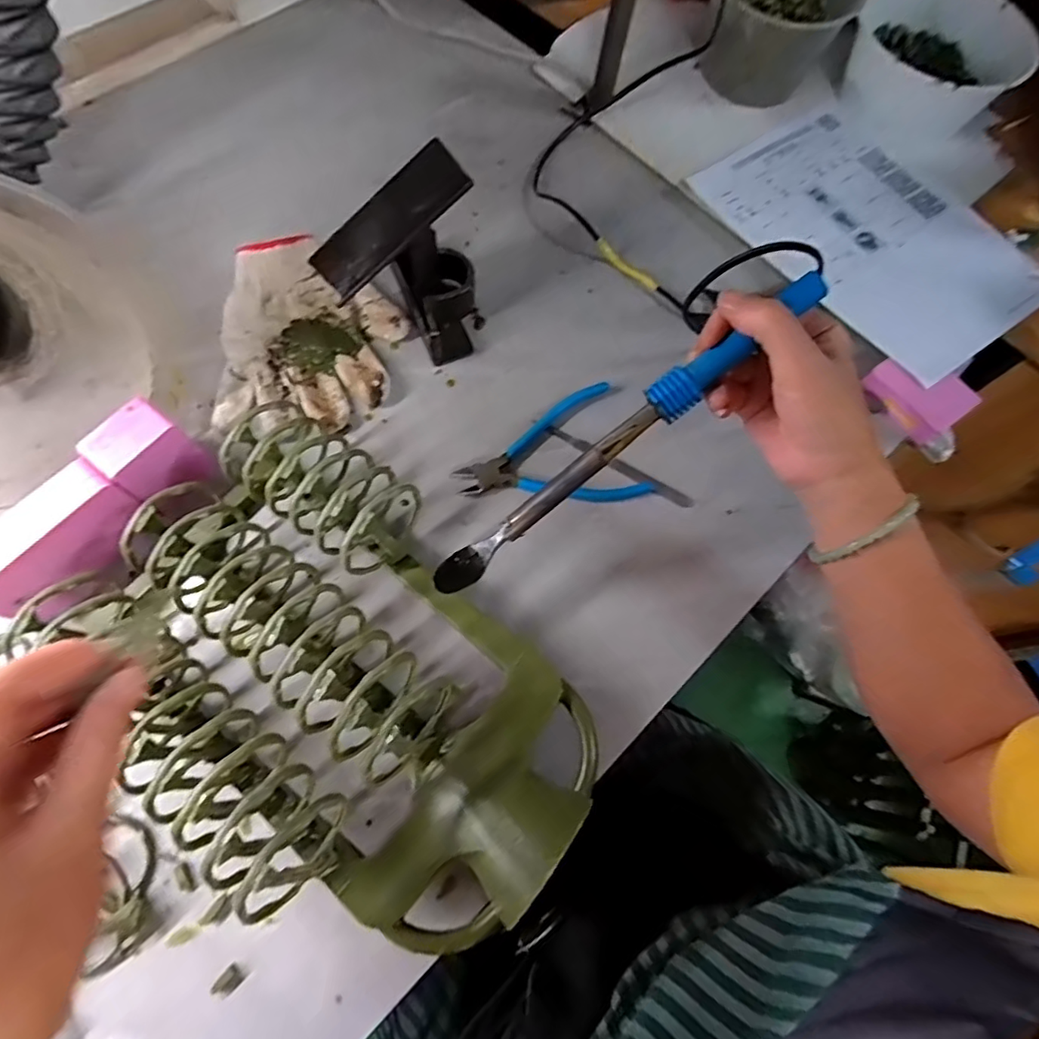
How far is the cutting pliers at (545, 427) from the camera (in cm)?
46.6
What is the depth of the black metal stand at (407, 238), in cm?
45.8
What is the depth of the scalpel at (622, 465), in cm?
47.1
